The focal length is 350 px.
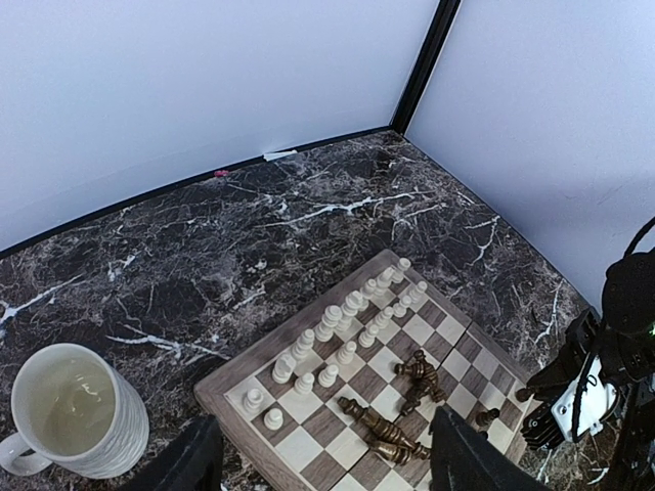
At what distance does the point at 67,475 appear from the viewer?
0.207 m

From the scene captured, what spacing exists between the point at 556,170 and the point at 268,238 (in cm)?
54.2

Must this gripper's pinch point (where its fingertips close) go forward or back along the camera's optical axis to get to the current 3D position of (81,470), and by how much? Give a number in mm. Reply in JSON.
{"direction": "forward", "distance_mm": 88}

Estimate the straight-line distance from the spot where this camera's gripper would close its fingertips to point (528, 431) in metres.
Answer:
0.227

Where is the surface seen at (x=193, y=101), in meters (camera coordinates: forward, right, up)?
(0.425, -0.167, 0.195)

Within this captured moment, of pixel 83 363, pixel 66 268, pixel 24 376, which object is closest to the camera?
pixel 24 376

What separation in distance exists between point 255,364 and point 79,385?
0.165 metres

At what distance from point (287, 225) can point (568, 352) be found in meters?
0.362

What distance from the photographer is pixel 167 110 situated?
0.407m

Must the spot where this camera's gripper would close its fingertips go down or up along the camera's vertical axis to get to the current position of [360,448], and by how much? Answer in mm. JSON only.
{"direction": "down", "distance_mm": 122}

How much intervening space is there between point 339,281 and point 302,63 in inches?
13.40

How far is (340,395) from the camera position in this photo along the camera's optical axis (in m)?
0.302

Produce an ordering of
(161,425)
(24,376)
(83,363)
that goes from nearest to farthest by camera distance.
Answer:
(24,376) < (83,363) < (161,425)

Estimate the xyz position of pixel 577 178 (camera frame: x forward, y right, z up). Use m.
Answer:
(0.522, 0.482, 0.128)

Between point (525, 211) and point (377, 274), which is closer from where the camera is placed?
point (377, 274)

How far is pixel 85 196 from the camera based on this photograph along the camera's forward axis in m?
0.400

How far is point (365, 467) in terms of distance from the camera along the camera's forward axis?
0.260 m

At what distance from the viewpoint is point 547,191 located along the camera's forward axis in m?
0.581

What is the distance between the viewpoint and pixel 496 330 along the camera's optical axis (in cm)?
42.6

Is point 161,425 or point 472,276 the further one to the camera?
point 472,276

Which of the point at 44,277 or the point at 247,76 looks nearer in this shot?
the point at 44,277

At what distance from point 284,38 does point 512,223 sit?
0.568 m

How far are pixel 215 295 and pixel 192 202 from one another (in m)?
0.151

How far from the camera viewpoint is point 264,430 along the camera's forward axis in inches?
10.48

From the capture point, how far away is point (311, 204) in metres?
0.503

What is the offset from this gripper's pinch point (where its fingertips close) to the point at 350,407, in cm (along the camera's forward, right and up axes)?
(19.0, 2.5, -8.5)

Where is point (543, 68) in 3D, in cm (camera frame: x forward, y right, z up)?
(49.6, 41.4, 32.9)
